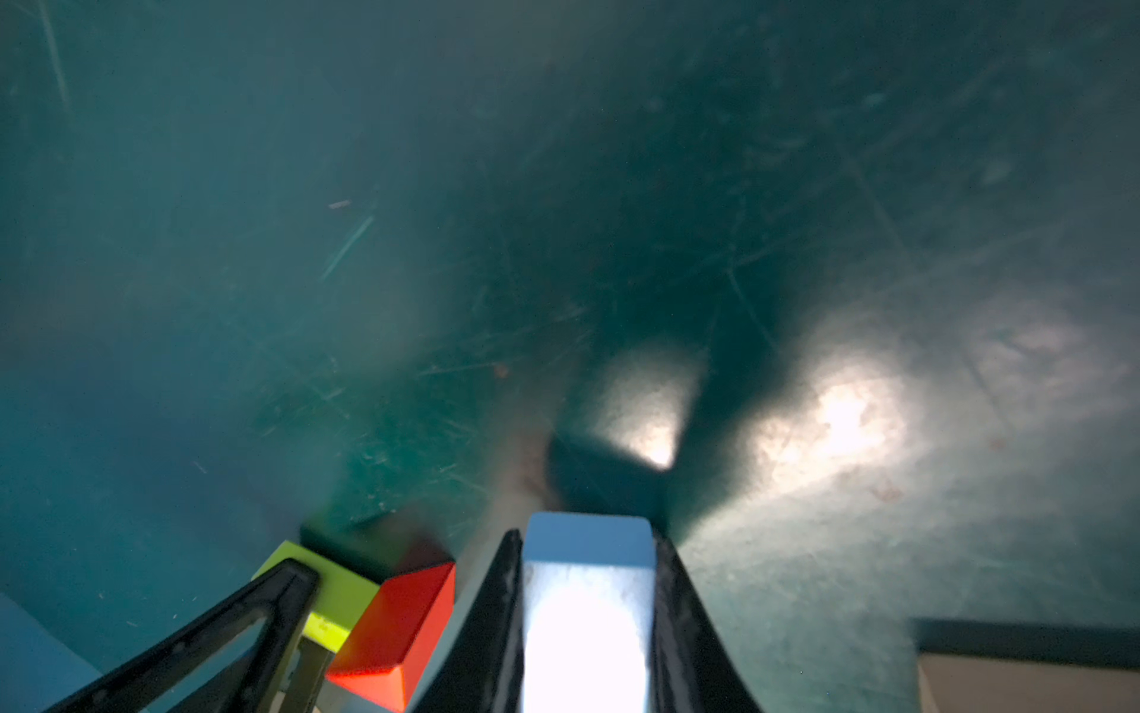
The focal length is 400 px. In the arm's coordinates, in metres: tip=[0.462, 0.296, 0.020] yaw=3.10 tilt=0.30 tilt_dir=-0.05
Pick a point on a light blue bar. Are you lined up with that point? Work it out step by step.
Light blue bar: at (589, 611)
Going straight down, the gripper lands at: (587, 579)
Error right in the image ≈ 0.004 m
Error up in the image ≈ 0.008 m (as if seen from straight overhead; perspective puts the point's pixel below the landing spot)
Image right, in the arm's axes = (cos(yaw), sin(yaw)) = (cos(3.10), sin(3.10)) = (-0.999, 0.042)
Image up, in the arm's axes = (-sin(yaw), cos(yaw)) = (-0.042, -0.999)
Move = error right * image right + error up * image up = 0.004 * (-0.999, 0.042) + 0.008 * (-0.042, -0.999) = (-0.004, -0.008) m
New position = tip + move = (0.462, 0.296) + (-0.004, -0.008) = (0.458, 0.288) m
Length of the move = sqrt((-0.004)^2 + (-0.008)^2) = 0.009 m
Lined up (within 0.02 m)? 0.009 < 0.02, so yes
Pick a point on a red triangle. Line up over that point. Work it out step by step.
Red triangle: at (396, 630)
Going straight down, the gripper lands at: (587, 579)
Error right in the image ≈ -0.051 m
Error up in the image ≈ -0.028 m
Image right, in the arm's axes = (cos(yaw), sin(yaw)) = (cos(3.10), sin(3.10)) = (-0.999, 0.042)
Image up, in the arm's axes = (-sin(yaw), cos(yaw)) = (-0.042, -0.999)
Move = error right * image right + error up * image up = -0.051 * (-0.999, 0.042) + (-0.028) * (-0.042, -0.999) = (0.052, 0.026) m
New position = tip + move = (0.462, 0.296) + (0.052, 0.026) = (0.514, 0.322) m
Length of the move = sqrt(0.052^2 + 0.026^2) = 0.058 m
Lined up before moving (within 0.02 m)? 0.058 >= 0.02, so no
